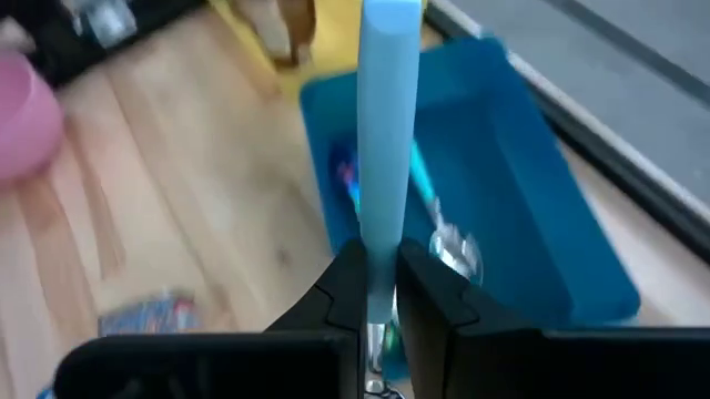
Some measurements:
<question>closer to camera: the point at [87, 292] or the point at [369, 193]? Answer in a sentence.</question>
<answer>Measured from the camera, the closer of the point at [87, 292] and the point at [369, 193] is the point at [369, 193].</answer>
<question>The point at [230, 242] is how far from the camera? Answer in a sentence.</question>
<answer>The depth of the point at [230, 242] is 345 millimetres.</answer>
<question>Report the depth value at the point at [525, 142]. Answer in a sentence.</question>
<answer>Relative to the camera, the point at [525, 142] sits at a depth of 324 millimetres.</answer>
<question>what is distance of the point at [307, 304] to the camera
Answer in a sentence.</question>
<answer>The range from the camera to the point at [307, 304] is 68 millimetres.</answer>
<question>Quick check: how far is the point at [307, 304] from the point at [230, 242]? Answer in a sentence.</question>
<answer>The straight-line distance between the point at [307, 304] and the point at [230, 242] is 299 millimetres.</answer>
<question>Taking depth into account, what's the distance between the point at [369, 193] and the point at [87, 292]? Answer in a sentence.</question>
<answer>The distance of the point at [369, 193] from the point at [87, 292] is about 370 millimetres.</answer>
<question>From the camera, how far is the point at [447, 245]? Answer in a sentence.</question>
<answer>In this image, the depth of the point at [447, 245] is roughly 304 millimetres.</answer>
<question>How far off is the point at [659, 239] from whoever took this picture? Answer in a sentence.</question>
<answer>The camera is separated from the point at [659, 239] by 296 millimetres.</answer>
